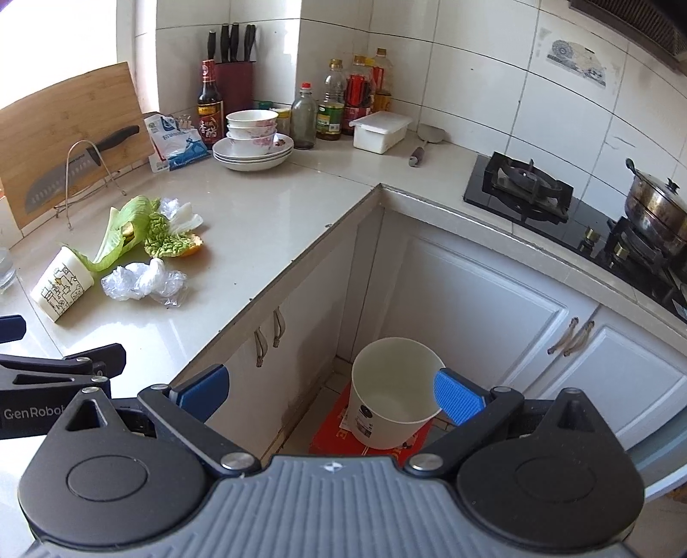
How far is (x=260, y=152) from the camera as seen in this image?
0.61m

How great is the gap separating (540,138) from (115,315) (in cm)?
119.2

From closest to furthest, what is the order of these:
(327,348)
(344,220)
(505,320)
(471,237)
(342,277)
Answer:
(344,220), (471,237), (505,320), (342,277), (327,348)

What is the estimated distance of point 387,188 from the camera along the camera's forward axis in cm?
64.1

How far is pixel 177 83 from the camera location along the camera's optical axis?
621 millimetres

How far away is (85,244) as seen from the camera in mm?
423

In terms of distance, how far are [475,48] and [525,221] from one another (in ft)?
2.11

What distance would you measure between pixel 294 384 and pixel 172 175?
642 millimetres

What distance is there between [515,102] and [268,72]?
769 mm

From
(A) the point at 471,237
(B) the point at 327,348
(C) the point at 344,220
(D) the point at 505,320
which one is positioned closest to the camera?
(C) the point at 344,220

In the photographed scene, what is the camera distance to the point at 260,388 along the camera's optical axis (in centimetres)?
67.3

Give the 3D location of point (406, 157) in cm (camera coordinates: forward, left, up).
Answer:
(78.8, -19.4, 36.9)

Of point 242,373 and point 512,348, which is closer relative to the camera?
point 242,373

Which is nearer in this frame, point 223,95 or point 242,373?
point 242,373

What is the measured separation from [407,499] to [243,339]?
1.172 feet

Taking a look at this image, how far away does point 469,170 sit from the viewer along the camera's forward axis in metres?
0.79

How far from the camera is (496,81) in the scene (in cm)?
76.4

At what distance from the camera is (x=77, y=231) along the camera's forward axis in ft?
1.47

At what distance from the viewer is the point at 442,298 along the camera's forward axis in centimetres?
80.3

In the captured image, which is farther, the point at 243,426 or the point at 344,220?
the point at 243,426

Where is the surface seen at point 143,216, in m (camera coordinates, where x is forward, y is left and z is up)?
(0.371, 0.260, 0.108)

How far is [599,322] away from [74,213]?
4.030ft

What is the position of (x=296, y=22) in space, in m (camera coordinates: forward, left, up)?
(0.566, 0.092, 0.668)
